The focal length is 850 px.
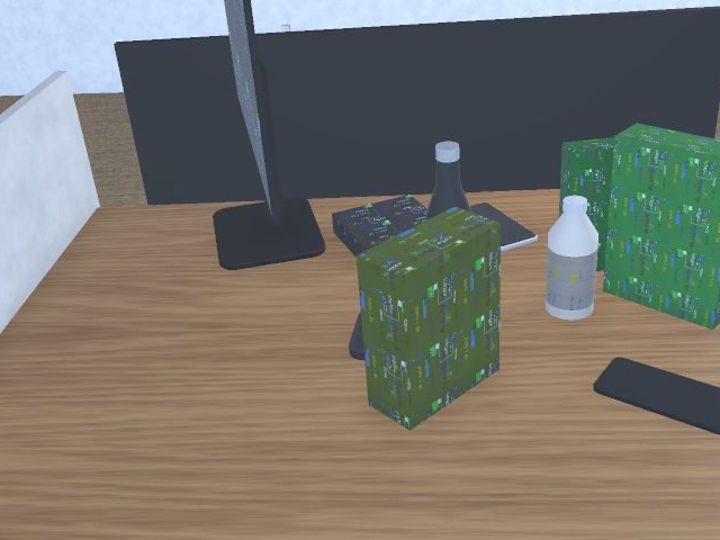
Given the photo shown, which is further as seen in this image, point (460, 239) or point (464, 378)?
point (464, 378)

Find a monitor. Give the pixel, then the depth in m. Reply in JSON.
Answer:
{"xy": [251, 222], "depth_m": 1.439}

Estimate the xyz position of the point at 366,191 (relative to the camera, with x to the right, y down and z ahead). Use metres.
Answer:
(0.014, -0.170, 1.852)

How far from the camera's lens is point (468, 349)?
98.4cm

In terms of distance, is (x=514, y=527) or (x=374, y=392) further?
(x=374, y=392)

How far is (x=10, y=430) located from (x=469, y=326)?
1.827 ft

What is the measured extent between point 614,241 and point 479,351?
0.276 m

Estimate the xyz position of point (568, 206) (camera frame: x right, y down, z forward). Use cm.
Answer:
(26.3, -8.0, 107.2)

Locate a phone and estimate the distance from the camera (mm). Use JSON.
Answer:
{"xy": [671, 395], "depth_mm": 967}

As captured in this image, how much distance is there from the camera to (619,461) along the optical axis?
892 millimetres

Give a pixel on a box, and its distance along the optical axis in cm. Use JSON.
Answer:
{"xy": [430, 314], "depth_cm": 91.2}

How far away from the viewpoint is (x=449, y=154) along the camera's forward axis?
1071 mm

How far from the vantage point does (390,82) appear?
5.674 feet

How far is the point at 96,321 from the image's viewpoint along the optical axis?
1213 mm

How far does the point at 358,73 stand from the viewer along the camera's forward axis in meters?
1.724

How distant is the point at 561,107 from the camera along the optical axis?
1.733m

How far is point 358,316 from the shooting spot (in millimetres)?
1152

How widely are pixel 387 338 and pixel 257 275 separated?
0.427 m

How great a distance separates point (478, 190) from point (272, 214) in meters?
0.829

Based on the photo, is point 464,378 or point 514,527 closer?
point 514,527
